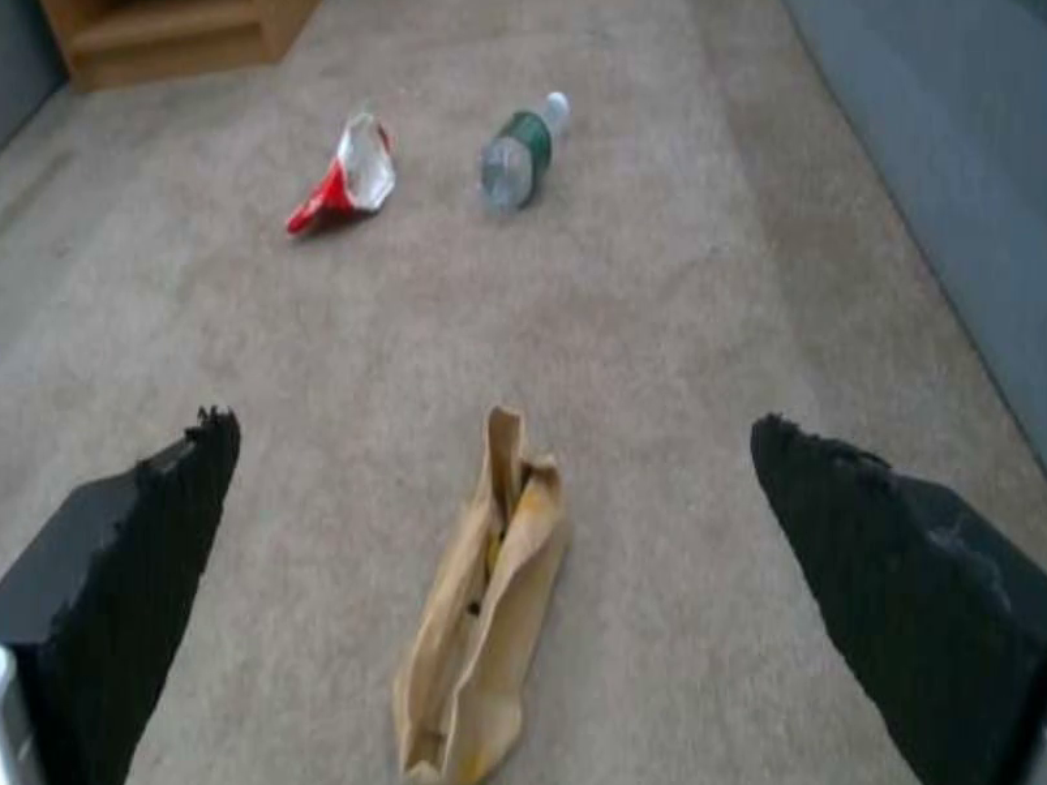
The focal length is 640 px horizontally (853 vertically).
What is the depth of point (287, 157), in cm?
86.1
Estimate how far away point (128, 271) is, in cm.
74.5
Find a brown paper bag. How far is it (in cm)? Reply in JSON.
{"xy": [510, 549], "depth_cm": 36.1}
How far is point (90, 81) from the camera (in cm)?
114.9
